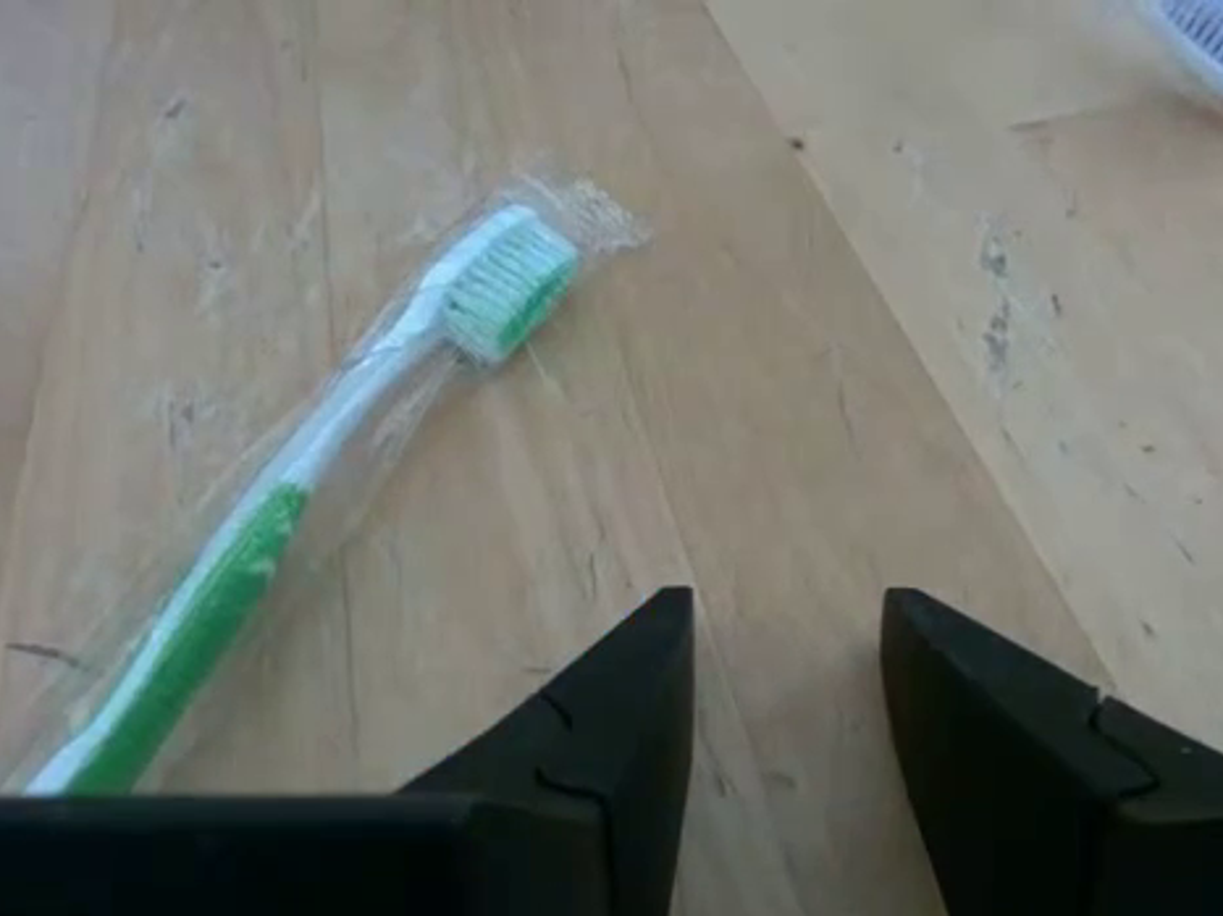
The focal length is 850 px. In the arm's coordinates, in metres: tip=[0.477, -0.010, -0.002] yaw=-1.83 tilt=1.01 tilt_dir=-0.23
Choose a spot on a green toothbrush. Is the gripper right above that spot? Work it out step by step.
Green toothbrush: at (492, 290)
Spot straight below the gripper: (785, 636)
Gap right in the picture: about -0.045 m
Gap up in the picture: about 0.056 m
Picture right, in the arm's axes = (cos(yaw), sin(yaw)) = (cos(-1.83), sin(-1.83)) = (-0.256, -0.967)
Picture up, in the arm's axes = (-sin(yaw), cos(yaw)) = (0.967, -0.256)
Move = gap right * picture right + gap up * picture up = -0.045 * (-0.256, -0.967) + 0.056 * (0.967, -0.256) = (0.066, 0.029) m
Target = tip + move = (0.477, -0.010) + (0.066, 0.029) = (0.543, 0.019) m
Length of the move = sqrt(0.066^2 + 0.029^2) = 0.072 m
Lined up (within 0.02 m)? 0.072 >= 0.02, so no
